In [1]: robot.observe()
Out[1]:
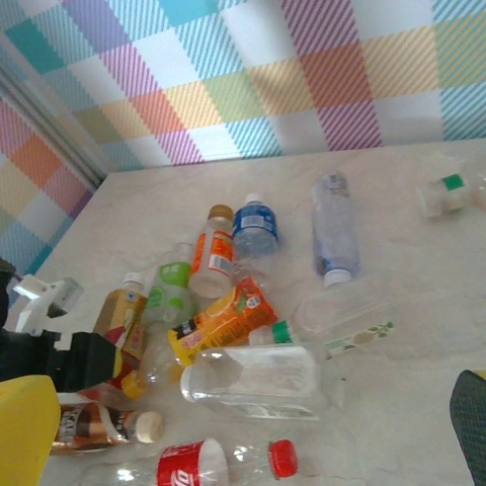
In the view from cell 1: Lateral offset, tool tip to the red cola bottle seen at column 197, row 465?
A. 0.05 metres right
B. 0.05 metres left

B

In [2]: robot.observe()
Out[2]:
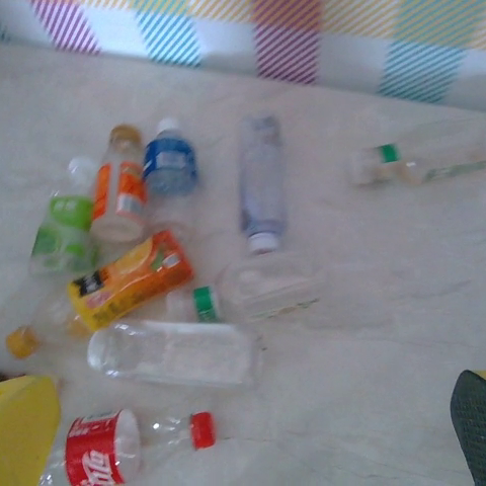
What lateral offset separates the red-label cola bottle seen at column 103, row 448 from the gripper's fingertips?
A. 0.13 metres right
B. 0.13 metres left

B

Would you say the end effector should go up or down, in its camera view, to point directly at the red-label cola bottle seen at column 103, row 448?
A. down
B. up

A

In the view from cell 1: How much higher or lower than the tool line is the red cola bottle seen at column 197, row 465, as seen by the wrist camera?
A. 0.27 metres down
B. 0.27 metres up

A

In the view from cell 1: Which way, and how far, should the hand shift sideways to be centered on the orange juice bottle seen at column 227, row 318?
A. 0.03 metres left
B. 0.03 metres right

A

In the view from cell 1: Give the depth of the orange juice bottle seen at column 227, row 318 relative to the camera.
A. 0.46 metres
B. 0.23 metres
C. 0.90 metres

A

